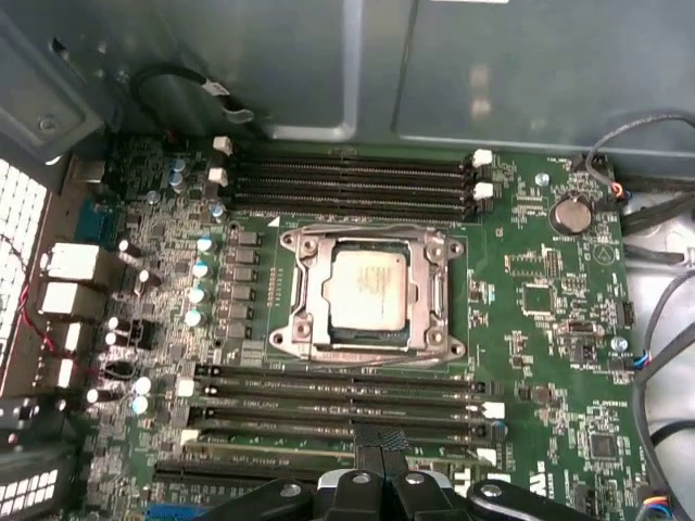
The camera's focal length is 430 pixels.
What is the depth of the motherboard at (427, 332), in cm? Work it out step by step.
Real size ≈ 28.5 cm
Edges: (101, 328), (630, 335)
Apparent size = √((630 - 101)² + (335 - 328)²) = 529 px
Depth = focal length × real size / apparent size = 430 × 28.5 / 529 = 23.2 cm
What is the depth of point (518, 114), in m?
0.226
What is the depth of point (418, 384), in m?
0.217
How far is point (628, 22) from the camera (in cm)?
16.7
